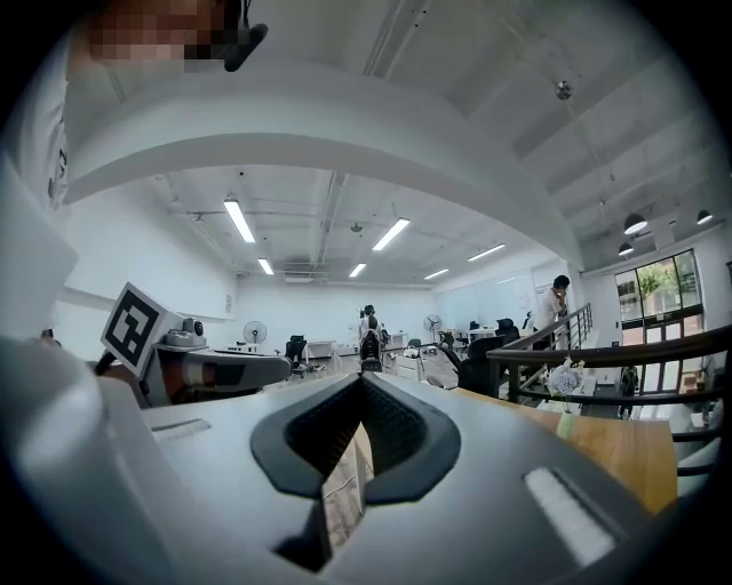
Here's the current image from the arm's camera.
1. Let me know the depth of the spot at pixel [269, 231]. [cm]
Approx. 360 cm.
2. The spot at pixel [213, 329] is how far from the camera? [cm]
Approx. 373 cm.
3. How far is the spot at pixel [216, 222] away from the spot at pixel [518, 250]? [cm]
Approx. 794 cm.
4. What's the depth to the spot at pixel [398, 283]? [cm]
Approx. 670 cm.
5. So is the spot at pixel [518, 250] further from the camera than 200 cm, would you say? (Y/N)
Y.
